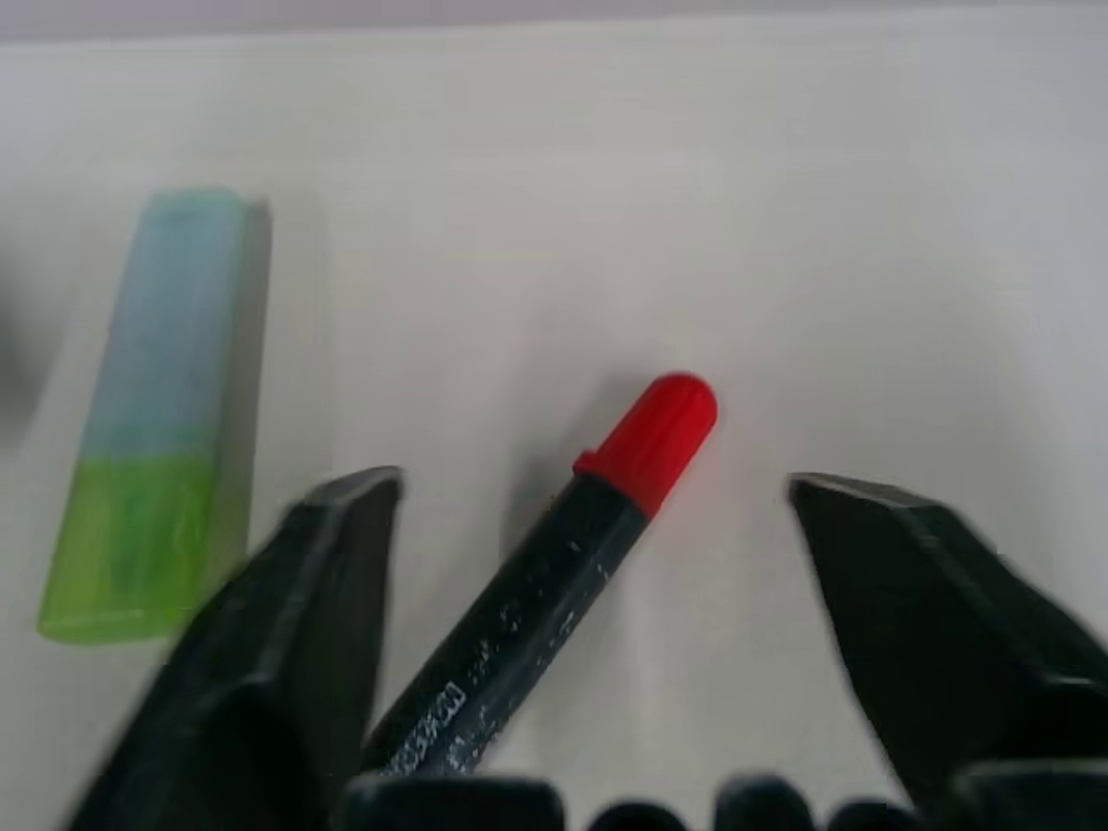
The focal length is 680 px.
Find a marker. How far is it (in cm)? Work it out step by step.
Pixel: (490, 662)
Edges: (511, 557), (584, 612)
Span in the image = sqrt((584 - 511)^2 + (612 - 557)^2) = 91 px
Actual span ≈ 1.8 cm
Depth = focal length * actual span / span in the image = 680 * 1.8 / 91 = 13.5 cm
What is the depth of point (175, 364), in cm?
16.2
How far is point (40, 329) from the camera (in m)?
0.185
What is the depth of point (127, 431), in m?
0.153
